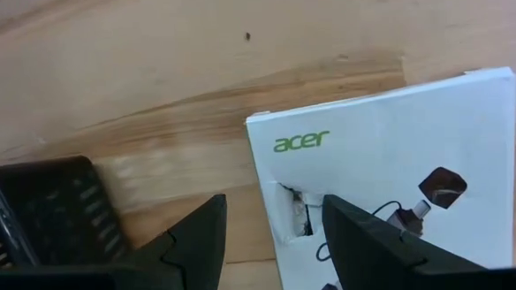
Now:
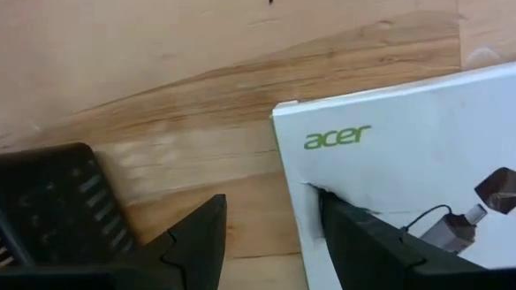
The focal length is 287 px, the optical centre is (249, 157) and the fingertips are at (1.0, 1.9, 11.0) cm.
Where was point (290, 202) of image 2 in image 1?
[263, 203]
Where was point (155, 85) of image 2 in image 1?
[152, 105]
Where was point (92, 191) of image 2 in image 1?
[90, 199]
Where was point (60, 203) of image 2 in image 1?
[59, 211]
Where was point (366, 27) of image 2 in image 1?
[326, 61]
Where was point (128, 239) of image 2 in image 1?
[120, 245]
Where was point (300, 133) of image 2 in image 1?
[270, 138]
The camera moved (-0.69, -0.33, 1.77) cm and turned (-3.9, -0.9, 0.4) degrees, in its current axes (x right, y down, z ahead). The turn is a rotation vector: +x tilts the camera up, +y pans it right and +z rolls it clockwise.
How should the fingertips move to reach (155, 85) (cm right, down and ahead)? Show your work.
Match in image 1: (152, 105)
Lens distortion: small
Without the rotation = (152, 105) rotated by (3.9, 0.9, -0.4) degrees = (155, 86)
Disparity in y = 86 - 85 = 1 px, too small to triangulate
Estimated depth: about 12.4 cm
Right of the camera = (x - centre x) * depth / focal length = (155 - 249) * 12.4 / 287 = -4.1 cm
Down from the camera = (y - centre y) * depth / focal length = (85 - 157) * 12.4 / 287 = -3.1 cm
Offset = (right, down, depth) - fingertips = (-4.1, -3.1, 12.4) - (1.0, 1.9, 11.0) = (-5.1, -5.0, 1.4) cm
Would the fingertips close on that exact spot? no
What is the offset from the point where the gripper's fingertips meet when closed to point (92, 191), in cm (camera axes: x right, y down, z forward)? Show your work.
Match in image 1: (90, 199)
Lens distortion: small
Without the rotation = (90, 199) rotated by (3.9, 0.9, -0.4) degrees = (97, 180)
Disparity in y = 180 - 191 = -11 px
Pixels from centre = 180 - 157 = 23 px
Depth = (focal length * move down - pixels from centre * move ahead) / disparity = (287 * (-0.33) - 23 * 1.77) / (-11) = (-94.71 - 40.71) / (-11) = -135.42 / (-11) = 12.3 cm
Right of the camera = (x - centre x) * depth / focal length = (92 - 249) * 12.3 / 287 = -6.7 cm
Down from the camera = (y - centre y) * depth / focal length = (191 - 157) * 12.3 / 287 = 1.5 cm
Offset = (right, down, depth) - fingertips = (-6.7, 1.5, 12.3) - (1.0, 1.9, 11.0) = (-7.7, -0.4, 1.3) cm
Would the fingertips close on that exact spot? no
